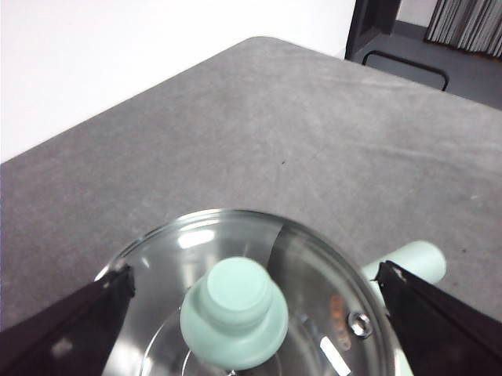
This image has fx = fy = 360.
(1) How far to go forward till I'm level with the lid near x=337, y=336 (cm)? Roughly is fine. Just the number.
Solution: 4
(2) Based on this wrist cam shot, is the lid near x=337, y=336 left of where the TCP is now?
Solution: No.
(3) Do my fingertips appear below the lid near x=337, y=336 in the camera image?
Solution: No.
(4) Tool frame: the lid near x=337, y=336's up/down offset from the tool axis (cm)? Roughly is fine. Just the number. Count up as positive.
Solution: -6
